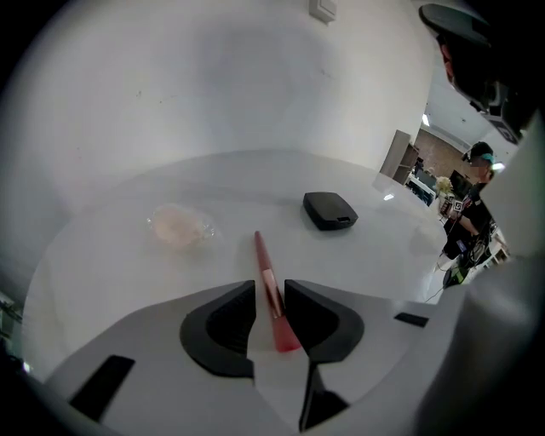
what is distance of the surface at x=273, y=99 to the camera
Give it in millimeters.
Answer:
approx. 315 mm
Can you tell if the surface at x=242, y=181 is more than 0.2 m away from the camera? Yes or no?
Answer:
yes
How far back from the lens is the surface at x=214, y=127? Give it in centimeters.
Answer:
approx. 30.8 cm
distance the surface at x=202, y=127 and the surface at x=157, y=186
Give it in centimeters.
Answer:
approx. 20.7 cm
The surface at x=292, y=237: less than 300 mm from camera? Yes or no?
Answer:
yes
